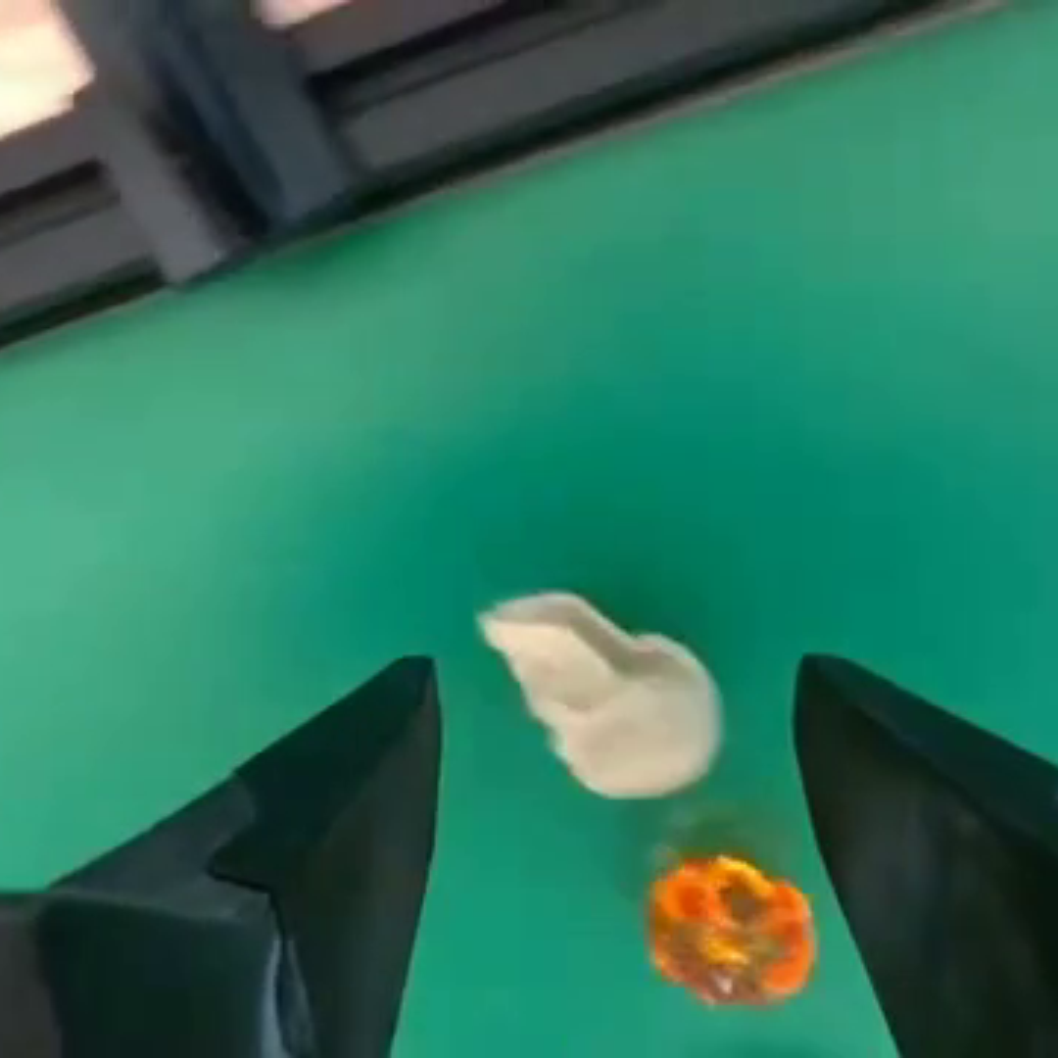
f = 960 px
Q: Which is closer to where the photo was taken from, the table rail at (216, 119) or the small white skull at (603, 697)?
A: the table rail
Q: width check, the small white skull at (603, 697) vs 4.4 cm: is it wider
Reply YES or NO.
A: NO
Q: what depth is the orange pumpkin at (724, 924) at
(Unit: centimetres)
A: approximately 12.4 cm
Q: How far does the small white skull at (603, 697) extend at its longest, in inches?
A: approximately 1.1 in
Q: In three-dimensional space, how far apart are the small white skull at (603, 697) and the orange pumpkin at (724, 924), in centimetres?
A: approximately 3.6 cm
